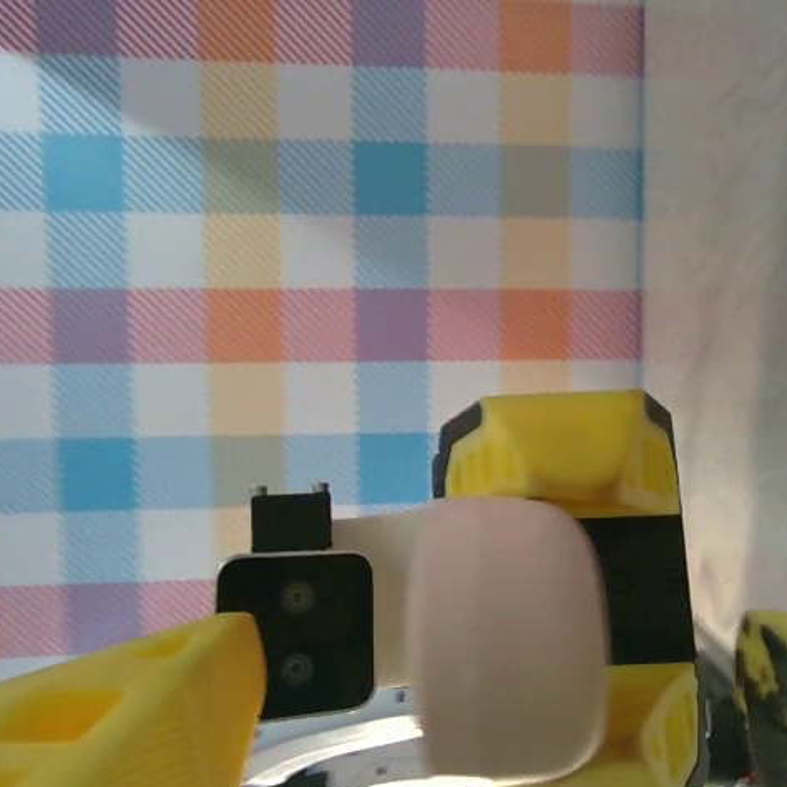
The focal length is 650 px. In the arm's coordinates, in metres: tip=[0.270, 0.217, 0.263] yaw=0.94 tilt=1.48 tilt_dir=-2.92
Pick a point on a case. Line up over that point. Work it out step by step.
Case: pixel (502, 640)
Spot straight below the gripper: right of the image
Offset right in the image: about 0.014 m (measured parallel to the ground, though from here the point appears left of the landing spot)
Offset up in the image: about 0.003 m
Image right, in the arm's axes = (cos(yaw), sin(yaw)) = (cos(0.94), sin(0.94)) = (0.590, 0.808)
Image up, in the arm's axes = (-sin(yaw), cos(yaw)) = (-0.808, 0.590)
Move = offset right * image right + offset up * image up = 0.014 * (0.590, 0.808) + 0.003 * (-0.808, 0.590) = (0.006, 0.013) m
Goal = tip + move = (0.270, 0.217) + (0.006, 0.013) = (0.276, 0.230) m
Distance to move = sqrt(0.006^2 + 0.013^2) = 0.014 m
Already lined up (within 0.02 m)? 0.014 < 0.02, so yes
